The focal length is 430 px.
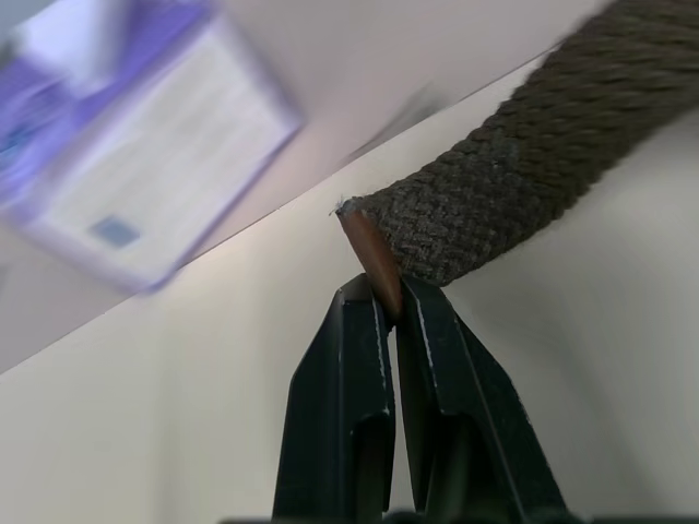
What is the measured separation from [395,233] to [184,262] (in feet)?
0.388

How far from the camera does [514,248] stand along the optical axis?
0.110 m

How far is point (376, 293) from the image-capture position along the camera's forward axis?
8.4 centimetres

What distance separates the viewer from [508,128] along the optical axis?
0.346 ft

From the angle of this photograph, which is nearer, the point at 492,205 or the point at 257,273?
the point at 492,205

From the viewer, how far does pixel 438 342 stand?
70mm

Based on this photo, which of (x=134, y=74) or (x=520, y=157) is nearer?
(x=520, y=157)

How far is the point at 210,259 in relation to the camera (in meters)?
0.186

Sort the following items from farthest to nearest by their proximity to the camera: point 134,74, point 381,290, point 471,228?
point 134,74
point 471,228
point 381,290

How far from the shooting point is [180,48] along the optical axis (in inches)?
5.73

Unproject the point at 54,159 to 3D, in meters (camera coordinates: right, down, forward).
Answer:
(-0.111, -0.037, 0.163)

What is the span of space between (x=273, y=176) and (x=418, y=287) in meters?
0.114

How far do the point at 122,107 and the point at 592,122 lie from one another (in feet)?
0.465

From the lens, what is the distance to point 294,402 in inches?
2.51

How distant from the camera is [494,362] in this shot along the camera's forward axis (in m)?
0.069

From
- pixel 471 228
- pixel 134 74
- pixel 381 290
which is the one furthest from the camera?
pixel 134 74

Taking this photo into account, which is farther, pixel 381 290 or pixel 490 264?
pixel 490 264

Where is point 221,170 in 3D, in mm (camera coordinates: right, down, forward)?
(-50, -34, 171)

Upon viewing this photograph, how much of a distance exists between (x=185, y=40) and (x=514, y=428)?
0.498ft

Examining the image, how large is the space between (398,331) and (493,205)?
0.041m

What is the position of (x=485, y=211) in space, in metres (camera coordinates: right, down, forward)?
(0.034, -0.011, 0.106)

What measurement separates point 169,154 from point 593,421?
0.507 ft

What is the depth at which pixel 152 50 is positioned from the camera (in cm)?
14.7
